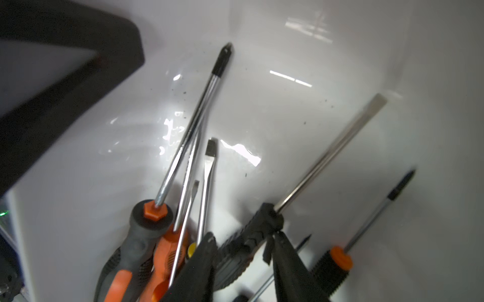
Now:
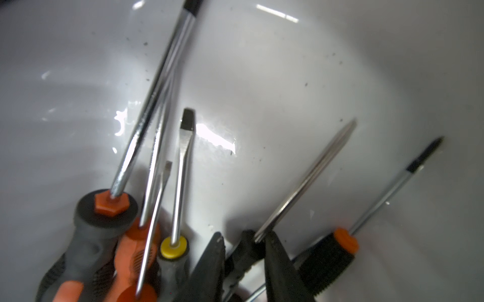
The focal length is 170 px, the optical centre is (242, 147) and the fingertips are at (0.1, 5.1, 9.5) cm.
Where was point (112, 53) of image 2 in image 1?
[160, 101]
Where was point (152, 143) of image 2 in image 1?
[186, 166]
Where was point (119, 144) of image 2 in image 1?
[163, 164]
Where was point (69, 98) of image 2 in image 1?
[128, 133]
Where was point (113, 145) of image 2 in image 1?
[158, 165]
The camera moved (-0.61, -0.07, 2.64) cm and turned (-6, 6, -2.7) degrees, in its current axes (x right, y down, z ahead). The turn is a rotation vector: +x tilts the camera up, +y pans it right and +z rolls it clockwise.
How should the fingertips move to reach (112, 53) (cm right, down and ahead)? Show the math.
Same point in image 1: (160, 101)
Lens distortion: small
Without the rotation = (160, 101) rotated by (6, -6, 2.7) degrees = (136, 73)
Shift in x = 136 − 112 = 24 px
Pixels from centre = 136 − 242 = -106 px
Depth = (focal length × move right − pixels from centre × move ahead) / shift = (170 × (-0.61) − (-106) × 2.64) / 24 = (-103.7 − (-279.84)) / 24 = 176.14 / 24 = 7.3 cm
Right of the camera ≈ -5.6 cm
Down from the camera ≈ -3.8 cm
Offset = (right, down, depth) − fingertips = (-5.6, -3.8, 7.3) − (0.1, 5.1, 9.5) = (-5.7, -8.9, -2.2) cm
Would the fingertips close on that exact spot? no
